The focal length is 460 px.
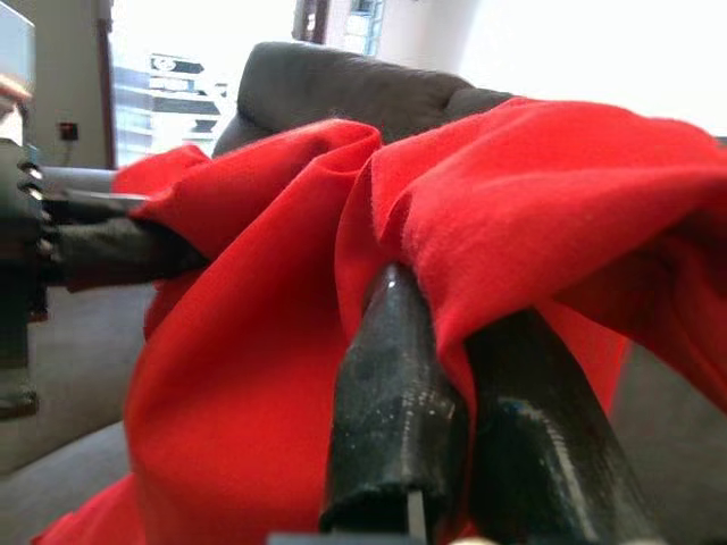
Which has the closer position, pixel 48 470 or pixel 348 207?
pixel 348 207

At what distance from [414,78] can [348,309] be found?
2.683ft

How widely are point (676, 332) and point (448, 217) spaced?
4.3 centimetres

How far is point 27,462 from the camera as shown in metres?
0.557

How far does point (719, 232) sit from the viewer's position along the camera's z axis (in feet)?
0.201

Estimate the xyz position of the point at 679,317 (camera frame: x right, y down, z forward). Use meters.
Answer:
(0.049, 0.008, 0.071)

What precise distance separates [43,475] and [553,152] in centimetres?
67.3

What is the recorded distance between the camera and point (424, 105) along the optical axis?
82.0 cm

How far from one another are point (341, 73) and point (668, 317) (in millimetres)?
877

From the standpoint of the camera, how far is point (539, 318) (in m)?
0.062

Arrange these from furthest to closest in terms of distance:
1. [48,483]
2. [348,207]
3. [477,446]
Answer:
1. [48,483]
2. [348,207]
3. [477,446]

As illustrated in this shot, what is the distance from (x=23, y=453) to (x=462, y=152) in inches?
27.66

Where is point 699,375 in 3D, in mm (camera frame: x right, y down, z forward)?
(51, 17, 70)

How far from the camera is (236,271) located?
0.373 ft

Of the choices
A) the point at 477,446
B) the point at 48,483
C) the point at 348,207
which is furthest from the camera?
the point at 48,483

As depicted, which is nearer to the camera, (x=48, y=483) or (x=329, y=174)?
(x=329, y=174)

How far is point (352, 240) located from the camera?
3.91 inches

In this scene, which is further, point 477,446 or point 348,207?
point 348,207

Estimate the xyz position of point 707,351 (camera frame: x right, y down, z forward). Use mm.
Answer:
(51, 13, 67)

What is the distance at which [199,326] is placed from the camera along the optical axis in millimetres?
114

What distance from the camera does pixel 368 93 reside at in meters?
0.846

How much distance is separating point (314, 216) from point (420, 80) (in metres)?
0.794

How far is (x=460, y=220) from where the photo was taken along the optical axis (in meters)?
0.061
